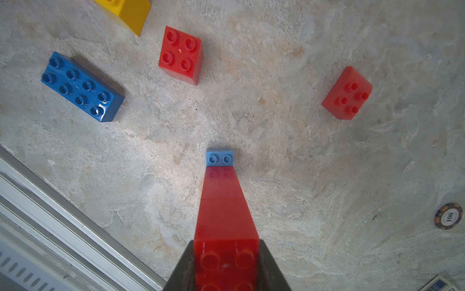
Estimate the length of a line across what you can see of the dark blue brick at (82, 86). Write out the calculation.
Real span ≈ 3.2 cm
Opposite edges: (71, 102), (91, 73)
Apparent span = √((91 − 71)² + (102 − 73)²) = 35 px
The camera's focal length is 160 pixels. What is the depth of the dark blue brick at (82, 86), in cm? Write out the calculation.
Depth = focal length × real span ÷ apparent span = 160 × 3.2 ÷ 35 = 14.6 cm
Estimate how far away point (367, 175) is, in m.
0.22
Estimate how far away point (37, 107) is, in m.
0.17
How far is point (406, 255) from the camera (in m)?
0.25
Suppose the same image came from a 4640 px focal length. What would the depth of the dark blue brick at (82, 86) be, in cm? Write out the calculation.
Depth = focal length × real span ÷ apparent span = 4640 × 3.2 ÷ 35 = 424.2 cm
